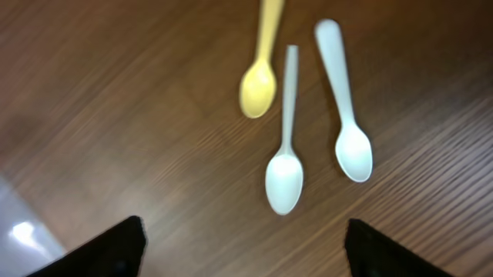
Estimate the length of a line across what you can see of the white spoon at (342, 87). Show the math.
Physical size: about 16.3 cm
Opposite edges: (331, 20), (358, 181)
Size in the image = sqrt((358 - 331)^2 + (181 - 20)^2) = 163 px
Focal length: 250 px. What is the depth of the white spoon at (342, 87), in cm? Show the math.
Depth = focal length * physical size / size in the image = 250 * 16.3 / 163 = 25.0 cm
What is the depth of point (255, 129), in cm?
26.1
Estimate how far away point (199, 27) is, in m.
0.262
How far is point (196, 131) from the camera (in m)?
0.268
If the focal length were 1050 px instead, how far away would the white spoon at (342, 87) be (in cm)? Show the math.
Depth = focal length * physical size / size in the image = 1050 * 16.3 / 163 = 105.0 cm
